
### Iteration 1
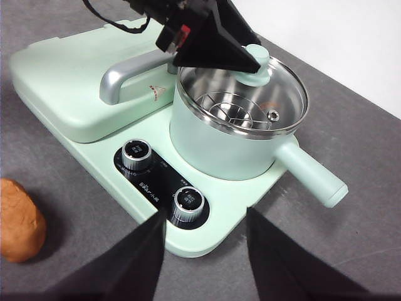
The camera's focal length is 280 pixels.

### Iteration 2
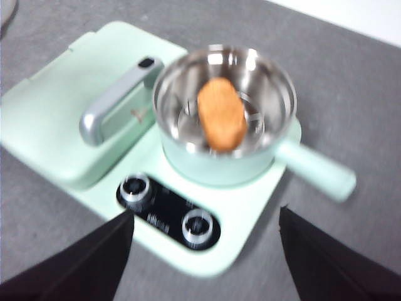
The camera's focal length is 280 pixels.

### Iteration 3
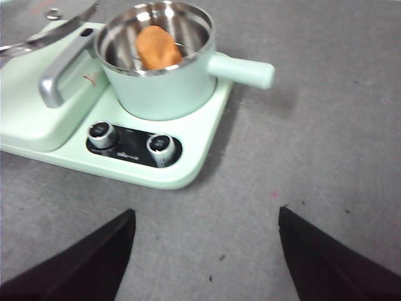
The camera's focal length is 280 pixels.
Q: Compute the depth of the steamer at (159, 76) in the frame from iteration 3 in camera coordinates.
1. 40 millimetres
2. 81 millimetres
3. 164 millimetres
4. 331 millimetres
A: 4
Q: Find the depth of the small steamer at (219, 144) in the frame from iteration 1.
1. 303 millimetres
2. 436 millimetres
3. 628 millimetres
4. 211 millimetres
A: 1
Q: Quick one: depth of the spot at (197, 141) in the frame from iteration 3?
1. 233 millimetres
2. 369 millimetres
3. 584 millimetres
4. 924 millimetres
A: 2
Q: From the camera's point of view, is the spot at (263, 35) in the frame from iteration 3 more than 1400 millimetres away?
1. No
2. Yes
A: 1
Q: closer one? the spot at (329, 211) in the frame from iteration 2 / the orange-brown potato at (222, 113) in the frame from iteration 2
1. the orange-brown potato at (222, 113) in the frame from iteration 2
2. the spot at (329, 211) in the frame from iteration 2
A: 1
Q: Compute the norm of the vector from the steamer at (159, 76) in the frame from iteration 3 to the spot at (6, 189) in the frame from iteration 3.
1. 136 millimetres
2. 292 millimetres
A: 2
